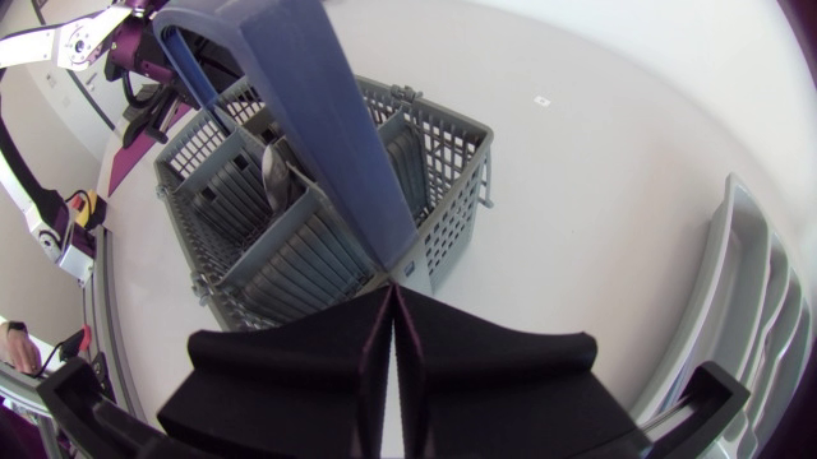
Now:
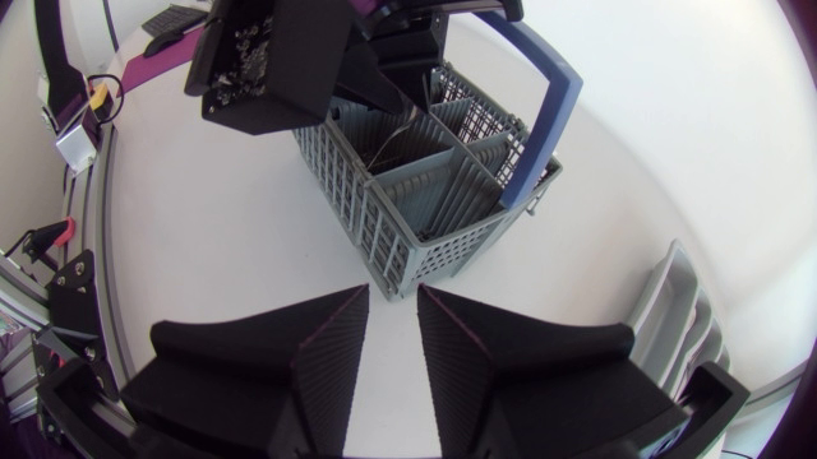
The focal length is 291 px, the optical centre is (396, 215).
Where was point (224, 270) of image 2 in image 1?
hidden
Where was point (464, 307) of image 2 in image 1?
on the gripper
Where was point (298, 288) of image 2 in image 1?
hidden
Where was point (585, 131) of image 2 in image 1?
[583, 62]
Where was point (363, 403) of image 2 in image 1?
out of view
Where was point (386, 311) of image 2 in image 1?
hidden
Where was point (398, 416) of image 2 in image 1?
out of view
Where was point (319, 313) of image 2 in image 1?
on the gripper
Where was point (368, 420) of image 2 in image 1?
out of view
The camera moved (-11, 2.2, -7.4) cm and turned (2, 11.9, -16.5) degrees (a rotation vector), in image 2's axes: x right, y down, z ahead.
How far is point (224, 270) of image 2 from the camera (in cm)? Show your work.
Same point in image 1: hidden, so can't triangulate
Estimated depth ≈ 23.5 cm
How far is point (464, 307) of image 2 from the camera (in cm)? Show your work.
Same point in image 1: it moves with the camera, so can't triangulate
Estimated depth ≈ 7.2 cm
